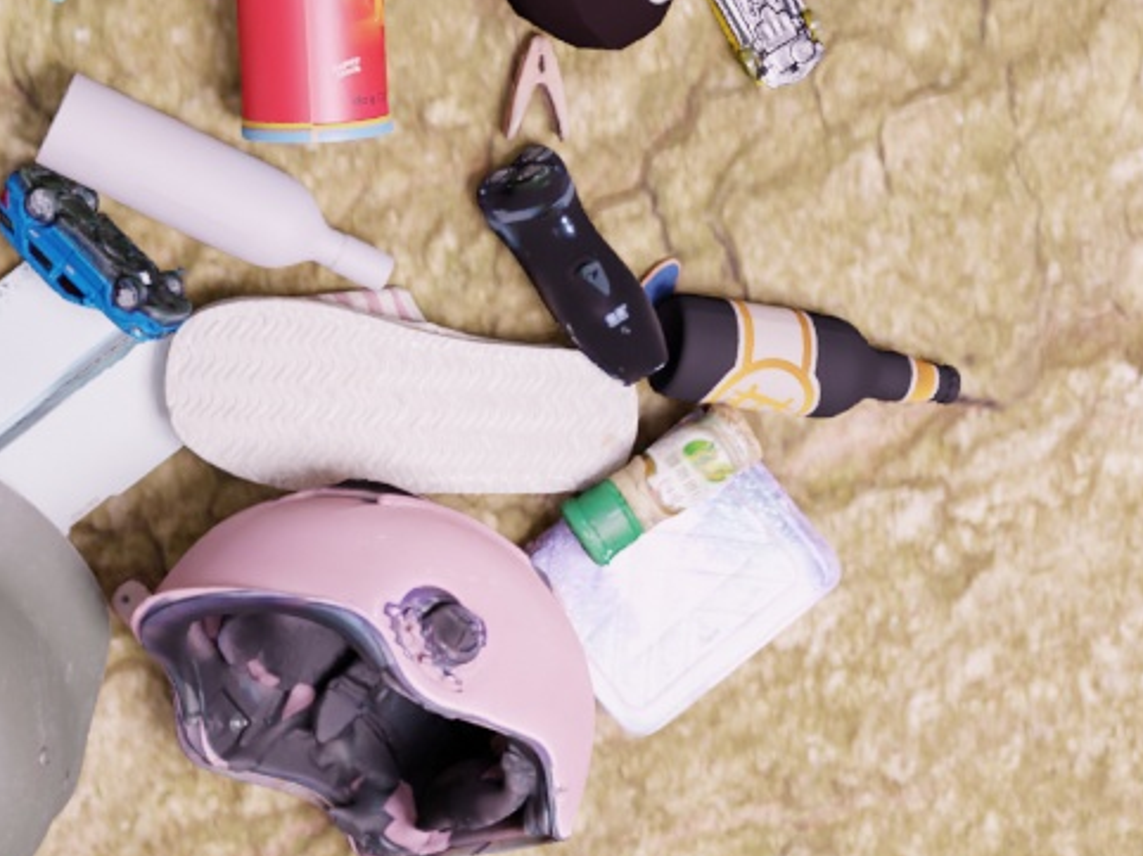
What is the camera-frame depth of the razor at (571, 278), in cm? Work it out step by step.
Opposite edges: (506, 161), (647, 380)
True size across the line of sight ≈ 14.1 cm
Size in pixels = √((647 - 506)² + (380 - 161)²) = 260 px
Focal length ≈ 2180 px
Distance from the camera = focal length · true size / size in pixels = 2180 · 14.1 / 260 = 118.2 cm
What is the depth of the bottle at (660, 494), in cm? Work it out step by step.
Opposite edges: (577, 541), (748, 424)
True size across the line of sight ≈ 11.3 cm
Size in pixels = √((748 - 577)² + (541 - 424)²) = 207 px
Distance from the camera = focal length · true size / size in pixels = 2180 · 11.3 / 207 = 119.0 cm
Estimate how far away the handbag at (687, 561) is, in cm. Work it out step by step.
Opposite edges: (591, 686), (817, 529)
True size across the line of sight ≈ 15.6 cm
Size in pixels = √((817 - 591)² + (686 - 529)²) = 275 px
Distance from the camera = focal length · true size / size in pixels = 2180 · 15.6 / 275 = 123.7 cm
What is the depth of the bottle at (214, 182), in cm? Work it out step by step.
Opposite edges: (53, 118), (390, 279)
True size across the line of sight ≈ 20.0 cm
Size in pixels = √((390 - 53)² + (279 - 118)²) = 373 px
Distance from the camera = focal length · true size / size in pixels = 2180 · 20.0 / 373 = 116.9 cm
